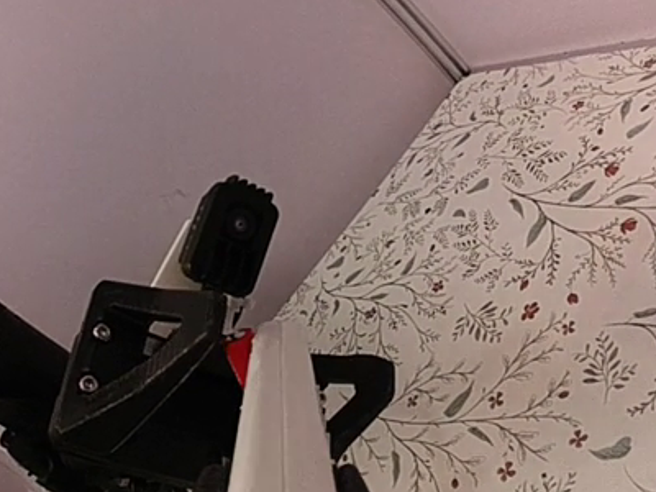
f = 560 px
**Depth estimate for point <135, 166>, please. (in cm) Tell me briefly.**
In this image, the depth of point <135, 166> is roughly 71.9 centimetres.

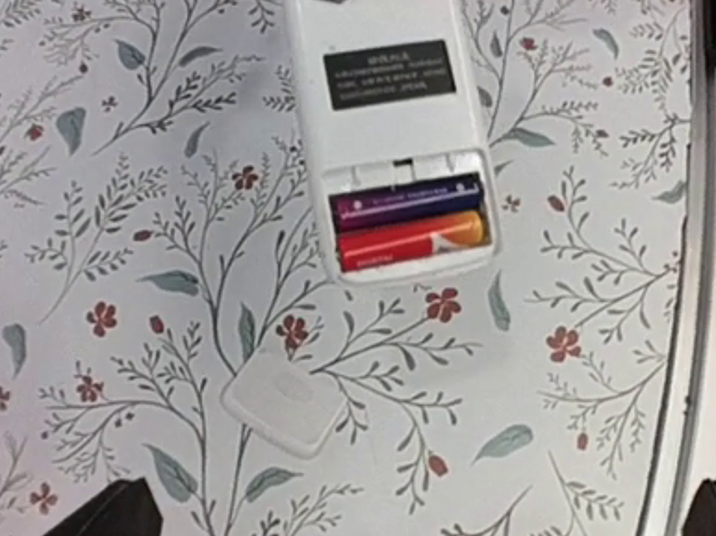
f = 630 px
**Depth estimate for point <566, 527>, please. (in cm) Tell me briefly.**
In this image, the depth of point <566, 527> is roughly 26.4 centimetres.

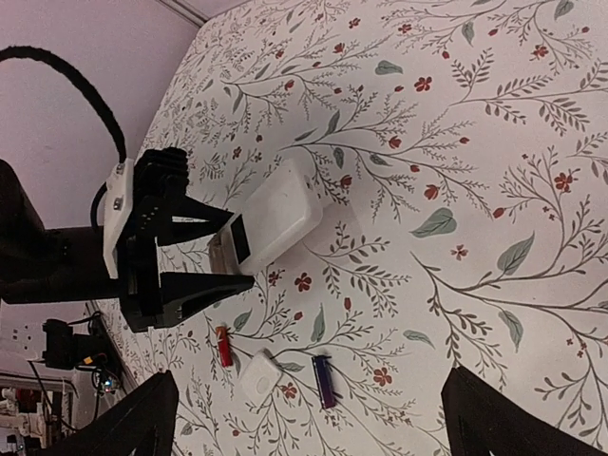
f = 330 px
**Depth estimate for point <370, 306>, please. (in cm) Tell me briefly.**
In this image, the depth of point <370, 306> is roughly 23.1 centimetres.

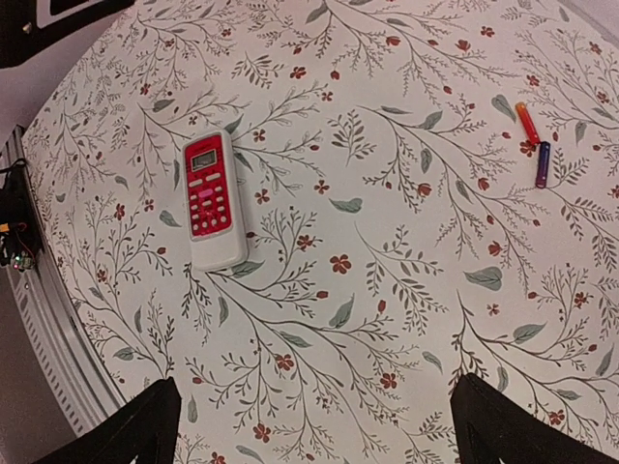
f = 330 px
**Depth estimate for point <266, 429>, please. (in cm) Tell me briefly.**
In this image, the depth of point <266, 429> is roughly 25.6 centimetres.

